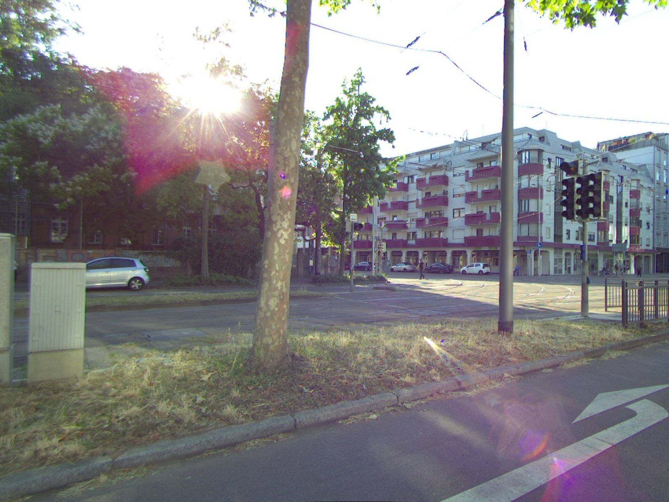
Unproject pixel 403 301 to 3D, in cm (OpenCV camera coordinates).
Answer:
(237, 168, 1401)

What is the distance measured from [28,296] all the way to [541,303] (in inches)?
543

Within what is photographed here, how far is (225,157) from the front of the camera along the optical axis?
25.2 metres

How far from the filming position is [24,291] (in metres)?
4.21

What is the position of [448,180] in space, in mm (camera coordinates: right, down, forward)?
(15885, -9535, 56656)

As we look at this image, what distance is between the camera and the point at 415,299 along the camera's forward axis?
594 inches

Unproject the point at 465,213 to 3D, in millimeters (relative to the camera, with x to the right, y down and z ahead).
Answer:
(16946, -4705, 52338)

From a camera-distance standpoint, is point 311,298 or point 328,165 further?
point 328,165

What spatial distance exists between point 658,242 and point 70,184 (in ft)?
281

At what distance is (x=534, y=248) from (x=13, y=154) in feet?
171

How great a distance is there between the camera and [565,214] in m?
10.6

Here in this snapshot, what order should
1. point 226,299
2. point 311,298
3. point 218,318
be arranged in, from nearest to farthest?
point 218,318 < point 226,299 < point 311,298

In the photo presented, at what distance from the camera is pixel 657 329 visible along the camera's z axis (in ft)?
25.1

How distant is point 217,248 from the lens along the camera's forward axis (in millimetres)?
27192

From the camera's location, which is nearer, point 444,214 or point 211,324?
point 211,324

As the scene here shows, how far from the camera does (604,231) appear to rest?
56982 mm

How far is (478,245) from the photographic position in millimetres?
52759

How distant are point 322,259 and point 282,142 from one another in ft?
107

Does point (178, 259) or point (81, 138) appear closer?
point (81, 138)

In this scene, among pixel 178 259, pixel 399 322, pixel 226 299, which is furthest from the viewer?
pixel 178 259

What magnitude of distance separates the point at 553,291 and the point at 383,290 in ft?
26.6

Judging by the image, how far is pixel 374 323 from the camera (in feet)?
28.2

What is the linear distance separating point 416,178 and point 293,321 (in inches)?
2040
